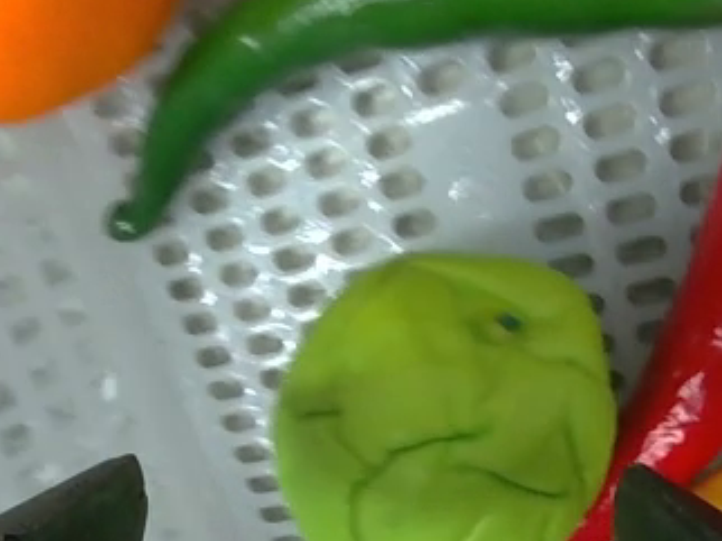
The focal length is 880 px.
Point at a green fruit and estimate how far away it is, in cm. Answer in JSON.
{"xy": [447, 402], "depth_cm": 15.2}
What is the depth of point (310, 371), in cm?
16.3
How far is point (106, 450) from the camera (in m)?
0.221
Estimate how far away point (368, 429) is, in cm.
15.4
